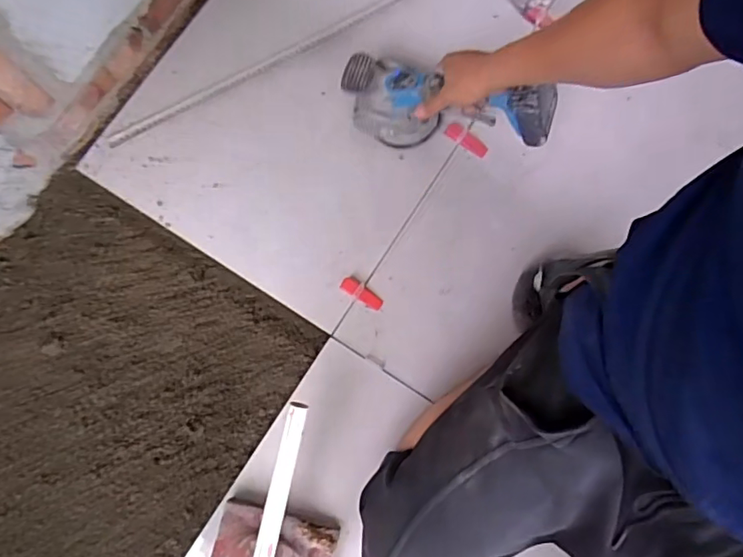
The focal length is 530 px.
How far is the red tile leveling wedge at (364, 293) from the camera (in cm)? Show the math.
Endpoints: (342, 280), (382, 307)
Real size ≈ 7.2 cm
Size in the image = √((382 − 342)² + (307 − 280)²) = 48 px
Depth = focal length × real size ÷ size in the image = 530 × 7.2 ÷ 48 = 79.5 cm
